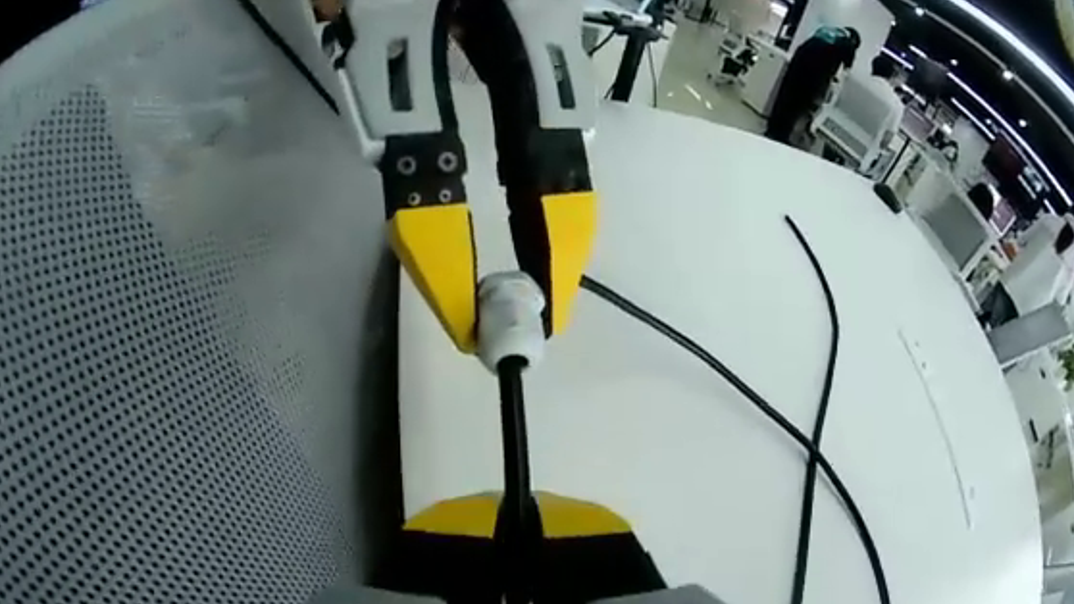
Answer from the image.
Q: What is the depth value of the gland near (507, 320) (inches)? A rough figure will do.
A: Close to 5 in.
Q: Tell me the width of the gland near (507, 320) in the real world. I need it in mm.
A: Just about 19 mm.
